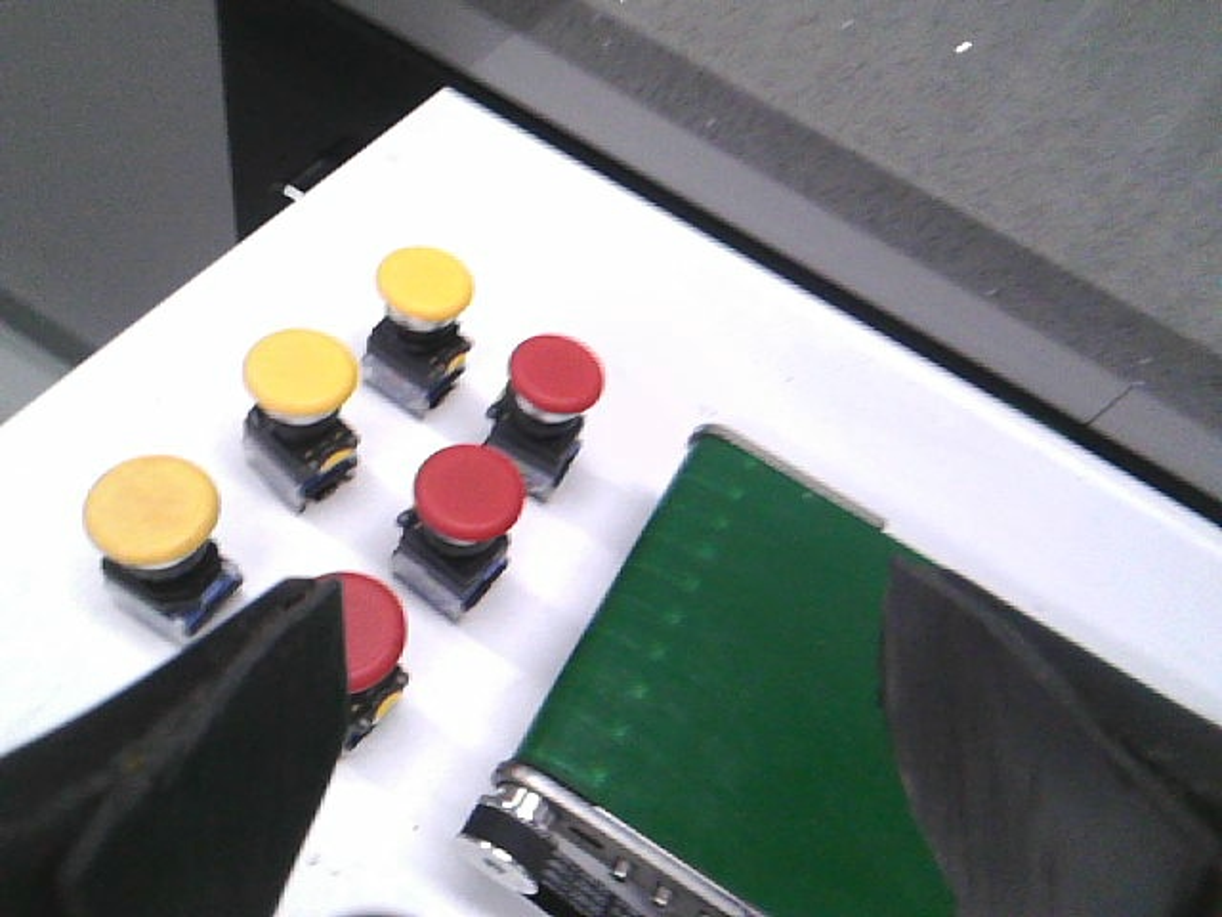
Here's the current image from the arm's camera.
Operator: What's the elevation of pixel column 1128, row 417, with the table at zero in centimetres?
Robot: 3.0 cm.
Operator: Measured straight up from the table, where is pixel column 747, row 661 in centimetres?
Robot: 6.7 cm.
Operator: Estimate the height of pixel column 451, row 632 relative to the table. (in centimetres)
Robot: 0.0 cm.
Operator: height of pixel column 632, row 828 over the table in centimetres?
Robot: 6.8 cm.
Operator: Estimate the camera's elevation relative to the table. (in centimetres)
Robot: 35.1 cm.
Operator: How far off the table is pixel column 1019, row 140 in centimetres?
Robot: 9.5 cm.
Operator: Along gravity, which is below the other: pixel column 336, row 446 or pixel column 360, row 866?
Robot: Pixel column 360, row 866.
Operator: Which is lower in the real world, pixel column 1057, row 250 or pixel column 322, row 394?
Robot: Pixel column 322, row 394.
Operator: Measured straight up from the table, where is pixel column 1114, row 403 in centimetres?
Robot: 3.3 cm.
